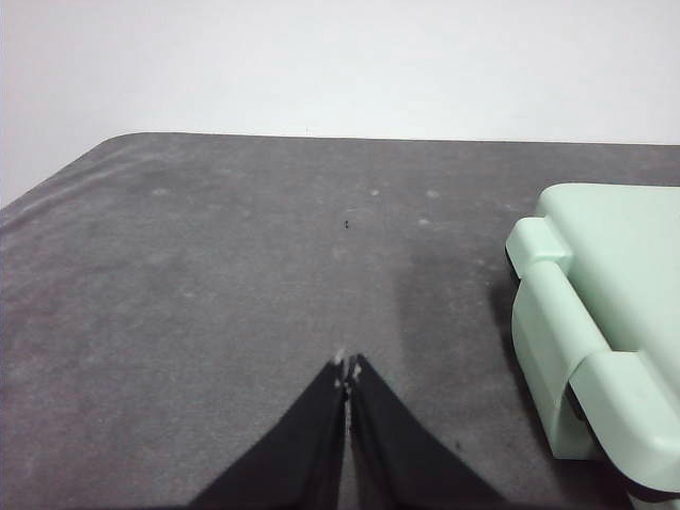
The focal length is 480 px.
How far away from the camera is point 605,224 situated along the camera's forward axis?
0.28 m

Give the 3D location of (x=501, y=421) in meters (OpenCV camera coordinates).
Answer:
(0.089, 0.093, 0.269)

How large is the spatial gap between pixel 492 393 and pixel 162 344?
0.21 m

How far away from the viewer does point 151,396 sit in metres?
0.29

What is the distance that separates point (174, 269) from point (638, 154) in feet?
2.00

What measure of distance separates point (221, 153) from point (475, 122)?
0.36 meters

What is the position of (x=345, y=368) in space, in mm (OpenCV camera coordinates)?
(1, 26, 112)

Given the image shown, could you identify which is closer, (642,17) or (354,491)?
(354,491)

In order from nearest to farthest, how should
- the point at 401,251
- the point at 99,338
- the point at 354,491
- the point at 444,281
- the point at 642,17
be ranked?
1. the point at 354,491
2. the point at 99,338
3. the point at 444,281
4. the point at 401,251
5. the point at 642,17

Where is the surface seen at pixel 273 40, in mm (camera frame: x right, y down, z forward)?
(-87, -282, 641)

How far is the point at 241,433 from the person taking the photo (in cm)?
26.3

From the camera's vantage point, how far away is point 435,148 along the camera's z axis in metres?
0.67

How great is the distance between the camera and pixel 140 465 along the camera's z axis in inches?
9.71

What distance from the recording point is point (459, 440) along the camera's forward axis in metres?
0.26

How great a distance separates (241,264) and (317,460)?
345 mm

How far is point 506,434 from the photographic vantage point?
0.858 ft

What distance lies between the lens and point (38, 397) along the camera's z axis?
0.936 feet

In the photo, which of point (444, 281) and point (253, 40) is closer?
point (444, 281)

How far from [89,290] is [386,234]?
25.4 cm

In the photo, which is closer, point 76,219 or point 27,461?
point 27,461

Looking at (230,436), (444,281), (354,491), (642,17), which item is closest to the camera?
(354,491)

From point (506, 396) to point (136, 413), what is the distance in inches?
8.36

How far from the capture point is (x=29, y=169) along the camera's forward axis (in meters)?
0.74
